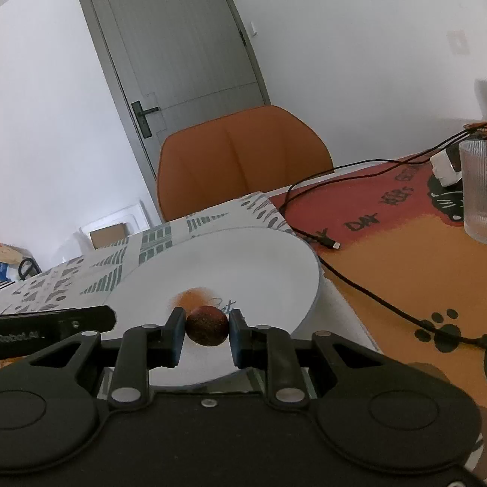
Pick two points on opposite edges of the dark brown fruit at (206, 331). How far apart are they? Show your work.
True size ≈ 1.8 cm
Endpoints: (205, 346), (209, 306)
Size in pixels = √((209 − 205)² + (346 − 306)²) = 40 px
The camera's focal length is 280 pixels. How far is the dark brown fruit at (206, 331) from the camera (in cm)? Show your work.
Depth = focal length × true size / size in pixels = 280 × 1.8 / 40 = 12.6 cm
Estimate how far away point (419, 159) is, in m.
0.44
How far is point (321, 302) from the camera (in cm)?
21.4
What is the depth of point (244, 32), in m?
1.32
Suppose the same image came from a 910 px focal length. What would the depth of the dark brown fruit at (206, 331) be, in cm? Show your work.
Depth = focal length × true size / size in pixels = 910 × 1.8 / 40 = 41.0 cm
